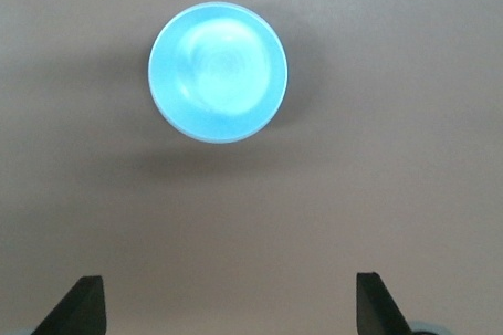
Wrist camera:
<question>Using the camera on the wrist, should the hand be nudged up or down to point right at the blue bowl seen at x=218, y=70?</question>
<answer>up</answer>
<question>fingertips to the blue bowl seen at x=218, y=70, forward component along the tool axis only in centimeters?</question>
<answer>about 26.0 cm</answer>
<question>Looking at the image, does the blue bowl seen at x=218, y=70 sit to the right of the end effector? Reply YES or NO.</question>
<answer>NO</answer>
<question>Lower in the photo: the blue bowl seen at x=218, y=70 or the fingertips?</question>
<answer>the fingertips</answer>
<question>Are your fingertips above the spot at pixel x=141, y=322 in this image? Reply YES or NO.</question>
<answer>YES</answer>
